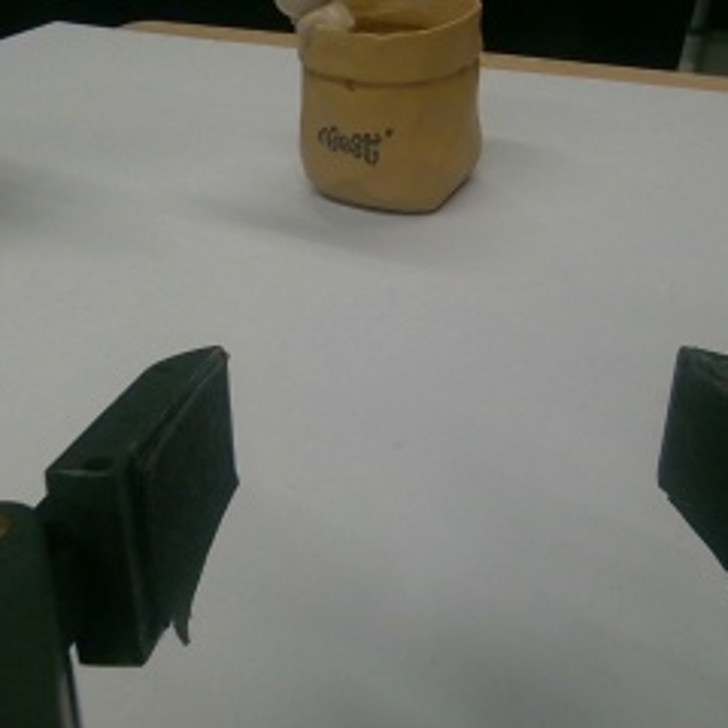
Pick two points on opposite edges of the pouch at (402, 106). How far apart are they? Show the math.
Actual size: about 7.3 cm
Edge pixels: (304, 106), (474, 106)
Size in pixels = 474 - 304 = 170 px
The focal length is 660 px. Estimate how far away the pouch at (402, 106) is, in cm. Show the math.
Depth = focal length * actual size / size in pixels = 660 * 7.3 / 170 = 28.3 cm
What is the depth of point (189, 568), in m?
0.08
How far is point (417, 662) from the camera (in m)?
0.15
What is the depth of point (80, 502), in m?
0.07
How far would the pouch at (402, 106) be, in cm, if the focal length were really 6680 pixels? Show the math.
Depth = focal length * actual size / size in pixels = 6680 * 7.3 / 170 = 286.8 cm
